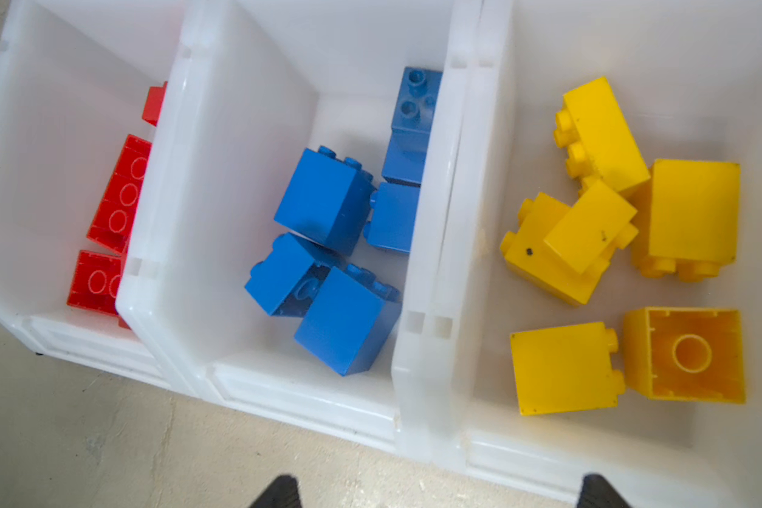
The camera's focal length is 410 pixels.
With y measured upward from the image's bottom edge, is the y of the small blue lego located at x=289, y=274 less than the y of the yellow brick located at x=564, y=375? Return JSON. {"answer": "no"}
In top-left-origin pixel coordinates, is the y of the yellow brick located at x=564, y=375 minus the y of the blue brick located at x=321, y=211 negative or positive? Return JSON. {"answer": "positive"}
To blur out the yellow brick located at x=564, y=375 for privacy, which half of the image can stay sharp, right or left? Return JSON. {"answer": "left"}
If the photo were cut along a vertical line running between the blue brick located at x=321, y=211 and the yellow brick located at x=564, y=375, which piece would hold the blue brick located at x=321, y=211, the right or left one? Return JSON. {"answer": "left"}
